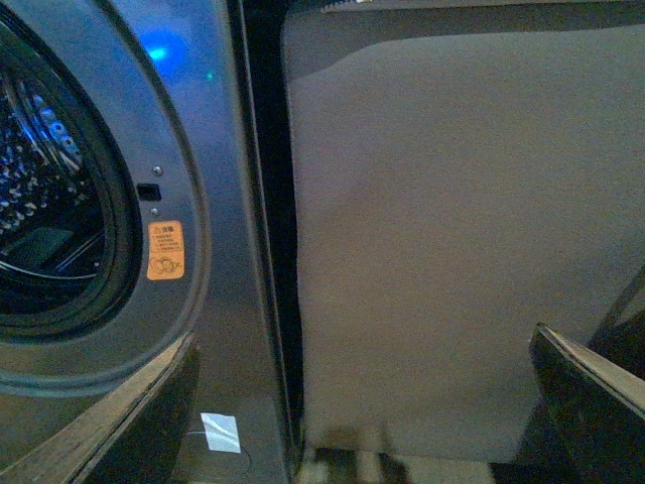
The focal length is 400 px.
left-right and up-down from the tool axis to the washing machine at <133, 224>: left 18 centimetres, then down 9 centimetres
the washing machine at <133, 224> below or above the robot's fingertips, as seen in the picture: above
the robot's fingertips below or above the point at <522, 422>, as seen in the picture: above
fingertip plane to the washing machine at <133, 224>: 25 centimetres
